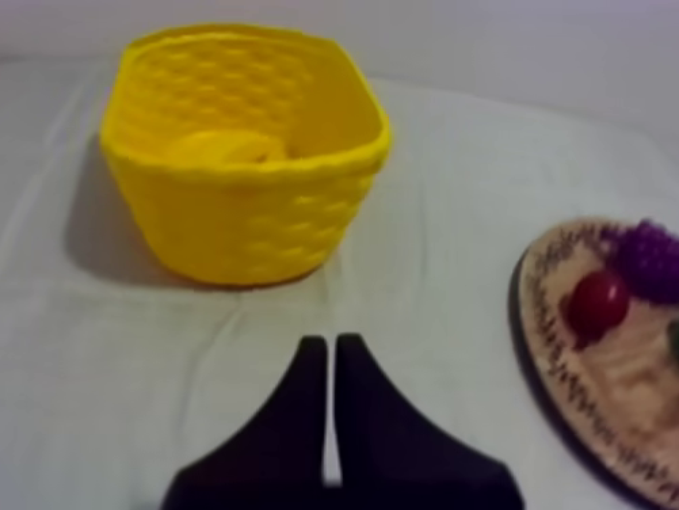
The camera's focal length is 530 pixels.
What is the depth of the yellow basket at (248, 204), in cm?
33.5
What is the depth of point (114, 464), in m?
0.268
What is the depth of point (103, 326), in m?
0.342
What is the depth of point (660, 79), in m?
0.676
